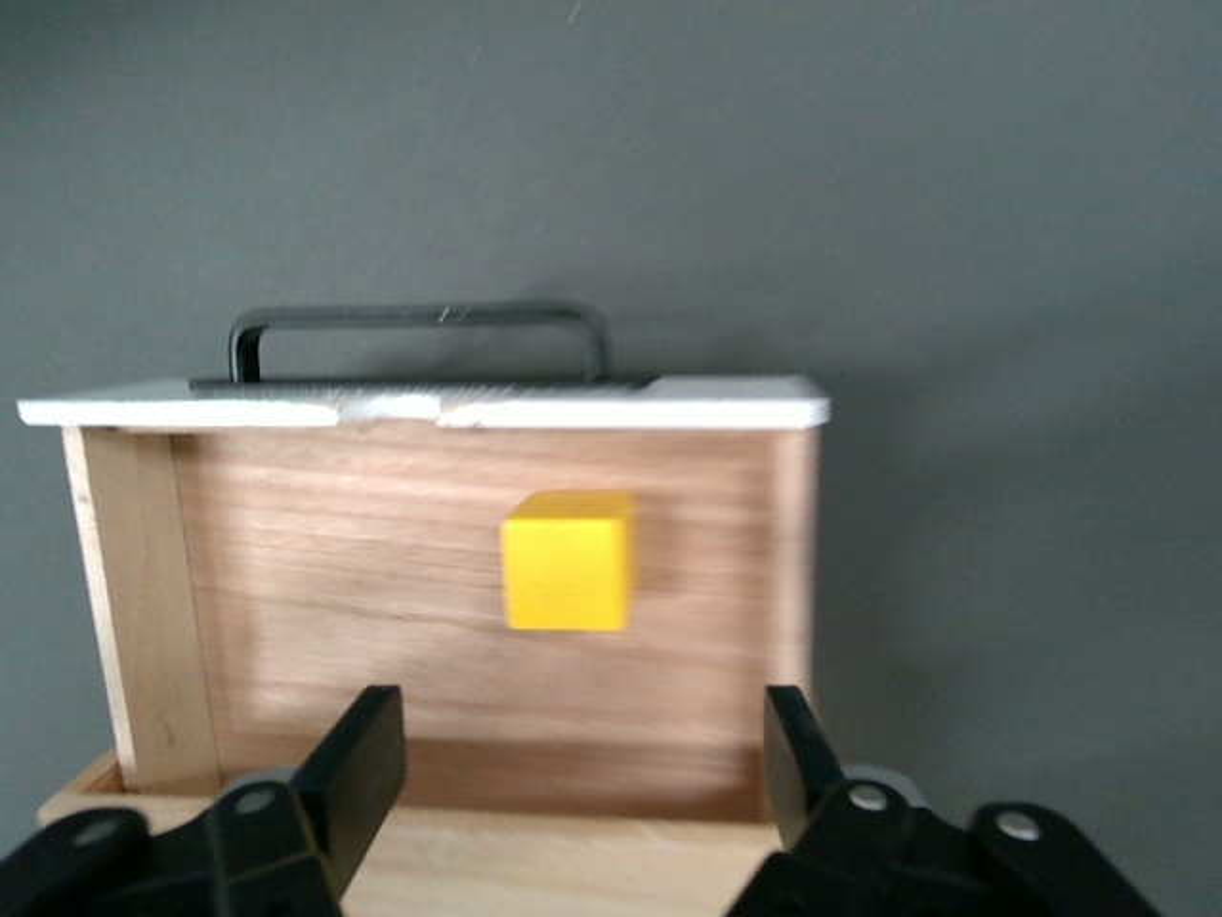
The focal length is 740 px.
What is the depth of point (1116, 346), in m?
0.401
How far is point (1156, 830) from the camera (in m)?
0.475
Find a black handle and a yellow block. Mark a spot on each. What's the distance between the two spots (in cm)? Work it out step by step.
Black handle: pixel (249, 329), depth: about 30.7 cm
Yellow block: pixel (566, 539), depth: about 29.1 cm
Gap across the image: about 15.9 cm
Depth gap = 30.7 - 29.1 = 1.6 cm
Straight-line distance = sqrt(gap across the image^2 + depth gap^2) = sqrt(15.9^2 + 1.6^2) = 16.0 cm
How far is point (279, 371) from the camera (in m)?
0.463
